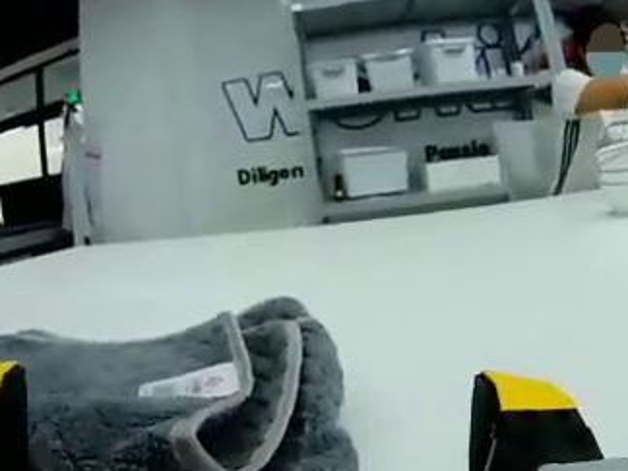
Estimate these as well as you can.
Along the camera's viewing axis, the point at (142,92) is 2621 millimeters out.
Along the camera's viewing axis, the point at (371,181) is 2355 millimeters out.
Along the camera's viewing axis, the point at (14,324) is 402 millimeters out.
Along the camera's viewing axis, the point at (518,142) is 1425 millimeters out.
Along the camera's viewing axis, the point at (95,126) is 2662 millimeters out.
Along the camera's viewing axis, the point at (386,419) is 222 millimeters out.
